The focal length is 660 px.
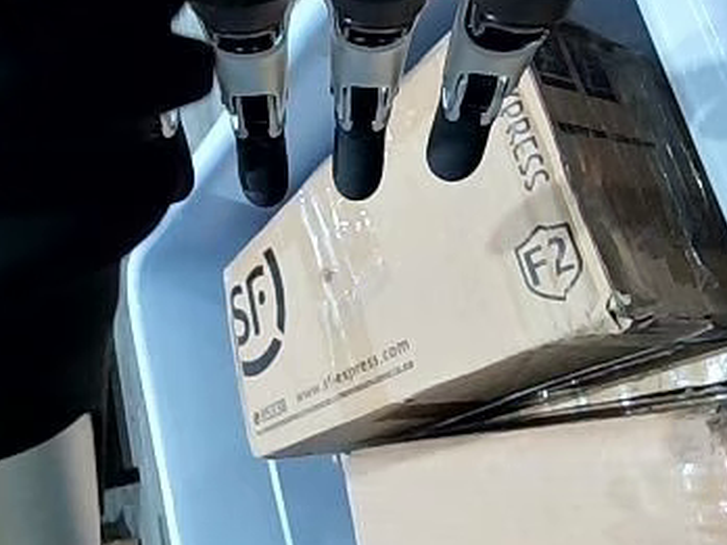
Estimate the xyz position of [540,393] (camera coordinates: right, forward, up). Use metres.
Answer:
(0.093, 0.360, -0.065)

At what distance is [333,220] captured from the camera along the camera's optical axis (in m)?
0.357

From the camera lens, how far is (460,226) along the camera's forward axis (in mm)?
286

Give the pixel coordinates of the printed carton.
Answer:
(439, 295)

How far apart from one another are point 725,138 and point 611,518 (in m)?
0.176

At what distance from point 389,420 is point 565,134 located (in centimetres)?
18.3

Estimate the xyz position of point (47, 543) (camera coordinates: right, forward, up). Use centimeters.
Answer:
(-3.7, 7.2, -3.1)

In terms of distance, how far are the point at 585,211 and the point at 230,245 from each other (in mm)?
300

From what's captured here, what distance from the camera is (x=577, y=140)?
266mm

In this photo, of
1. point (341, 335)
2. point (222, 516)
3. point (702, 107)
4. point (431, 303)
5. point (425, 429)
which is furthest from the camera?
point (222, 516)

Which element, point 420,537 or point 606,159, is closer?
point 606,159

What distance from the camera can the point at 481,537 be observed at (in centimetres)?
33.9

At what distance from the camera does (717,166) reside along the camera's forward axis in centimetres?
17.3

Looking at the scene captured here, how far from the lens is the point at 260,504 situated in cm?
47.8

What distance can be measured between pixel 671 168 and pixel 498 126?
0.088 m

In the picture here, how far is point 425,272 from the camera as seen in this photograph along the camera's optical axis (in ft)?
0.995

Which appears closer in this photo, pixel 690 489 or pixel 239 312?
pixel 690 489

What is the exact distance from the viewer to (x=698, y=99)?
0.574ft
